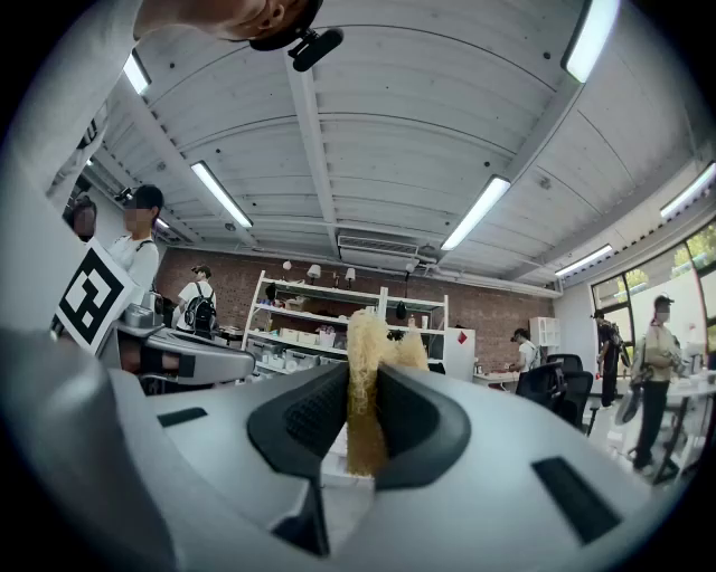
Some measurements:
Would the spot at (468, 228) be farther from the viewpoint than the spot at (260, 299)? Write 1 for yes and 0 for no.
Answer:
0
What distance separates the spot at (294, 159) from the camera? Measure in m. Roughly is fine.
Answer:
The camera is 1.5 m from the spot at (294, 159).
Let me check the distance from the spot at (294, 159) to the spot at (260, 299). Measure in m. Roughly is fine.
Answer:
2.2 m or so.
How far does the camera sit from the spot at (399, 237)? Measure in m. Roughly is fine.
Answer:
Roughly 2.7 m from the viewpoint.
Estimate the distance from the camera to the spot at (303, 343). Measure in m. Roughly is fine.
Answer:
The depth is 2.2 m.
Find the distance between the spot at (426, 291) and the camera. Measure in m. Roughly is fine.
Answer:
About 3.2 m.
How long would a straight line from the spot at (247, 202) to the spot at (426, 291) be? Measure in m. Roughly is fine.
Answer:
Around 3.5 m.
